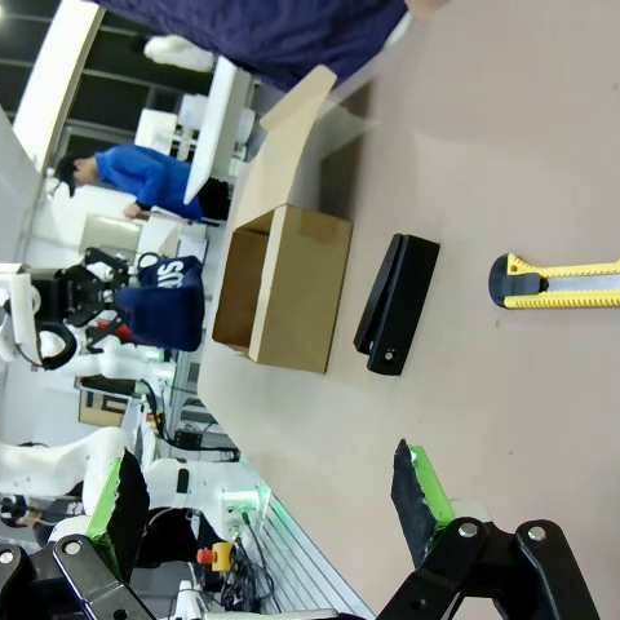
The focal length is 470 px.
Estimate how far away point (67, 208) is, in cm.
580.5
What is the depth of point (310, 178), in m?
0.70
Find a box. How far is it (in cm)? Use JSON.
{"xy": [275, 317], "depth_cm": 51.7}
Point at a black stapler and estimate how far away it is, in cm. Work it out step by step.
Position in the image: (390, 319)
Endpoints: (373, 371), (417, 237)
Span in pixels = √((417 - 373)² + (371 - 237)²) = 141 px
Actual span ≈ 12.1 cm
Depth = focal length × actual span / span in pixels = 470 × 12.1 / 141 = 40.3 cm
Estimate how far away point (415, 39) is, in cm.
45.1
